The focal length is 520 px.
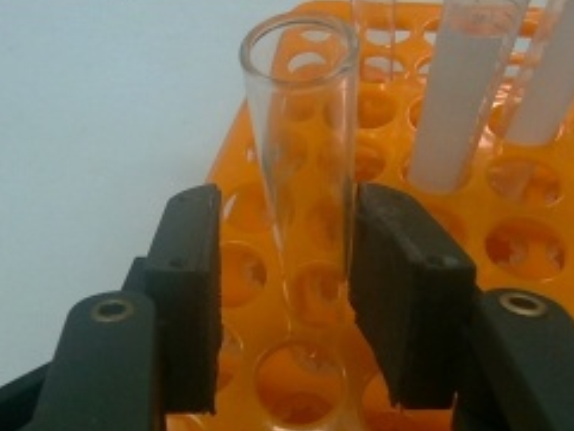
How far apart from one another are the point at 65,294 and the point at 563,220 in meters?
0.159

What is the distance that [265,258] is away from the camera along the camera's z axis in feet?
0.423

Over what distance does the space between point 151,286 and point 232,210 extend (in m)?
0.067

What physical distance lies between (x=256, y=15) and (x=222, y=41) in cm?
3.0

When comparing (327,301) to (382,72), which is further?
(382,72)

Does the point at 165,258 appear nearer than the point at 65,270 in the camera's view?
Yes

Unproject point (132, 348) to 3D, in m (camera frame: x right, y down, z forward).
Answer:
(-0.019, 0.017, 0.063)

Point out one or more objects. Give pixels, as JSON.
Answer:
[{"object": "clear glass tube", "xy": [306, 163]}]

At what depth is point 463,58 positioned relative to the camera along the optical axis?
0.114m

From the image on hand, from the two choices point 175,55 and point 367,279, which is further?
point 175,55

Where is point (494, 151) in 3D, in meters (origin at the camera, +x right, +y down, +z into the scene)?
(0.057, -0.018, 0.148)

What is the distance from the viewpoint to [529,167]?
0.475 feet

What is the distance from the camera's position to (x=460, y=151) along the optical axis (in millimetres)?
131

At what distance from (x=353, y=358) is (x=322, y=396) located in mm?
11

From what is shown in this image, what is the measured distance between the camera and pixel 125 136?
237 mm

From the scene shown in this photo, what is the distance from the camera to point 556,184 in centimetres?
14.0

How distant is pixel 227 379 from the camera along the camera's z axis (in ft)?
0.366

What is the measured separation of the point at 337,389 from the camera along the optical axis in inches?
4.23
